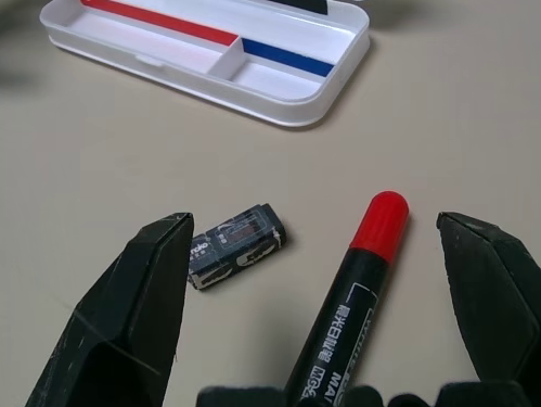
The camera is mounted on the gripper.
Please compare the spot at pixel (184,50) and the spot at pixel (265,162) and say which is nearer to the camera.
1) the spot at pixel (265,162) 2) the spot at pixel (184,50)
1)
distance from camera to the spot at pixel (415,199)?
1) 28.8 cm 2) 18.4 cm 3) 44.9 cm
2)
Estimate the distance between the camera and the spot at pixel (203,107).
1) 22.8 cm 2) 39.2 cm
1)
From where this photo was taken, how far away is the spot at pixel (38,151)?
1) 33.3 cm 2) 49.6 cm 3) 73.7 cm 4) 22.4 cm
4)
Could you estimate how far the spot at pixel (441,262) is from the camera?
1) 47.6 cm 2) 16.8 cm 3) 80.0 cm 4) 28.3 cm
2)
